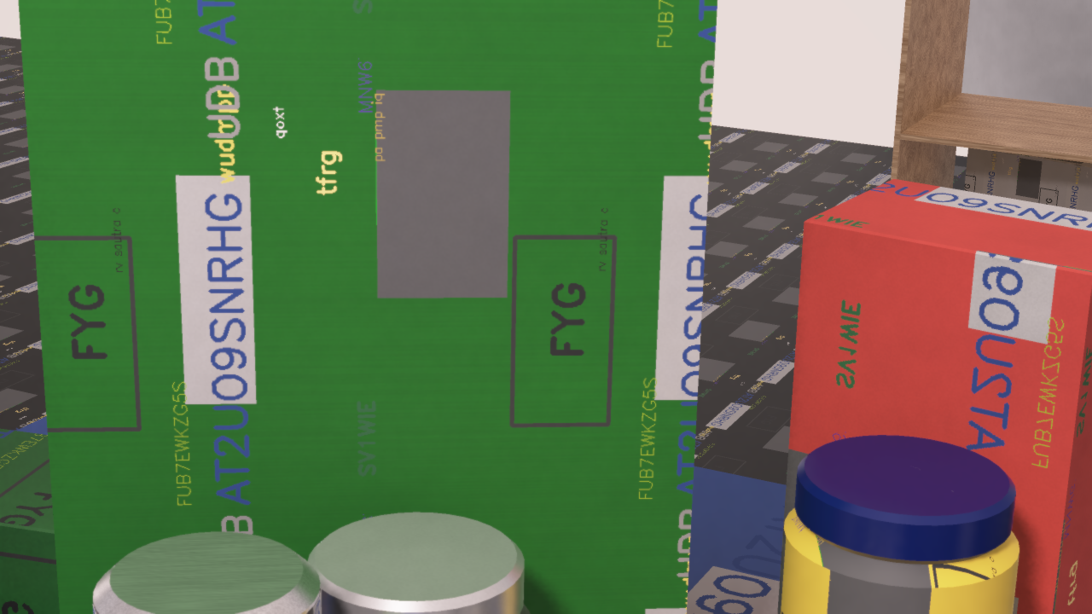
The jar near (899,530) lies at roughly 52 cm from the camera.
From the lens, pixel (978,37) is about 522 cm away.
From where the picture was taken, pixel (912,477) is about 54 cm away.
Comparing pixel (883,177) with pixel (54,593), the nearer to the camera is pixel (54,593).
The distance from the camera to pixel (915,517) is 52 cm.
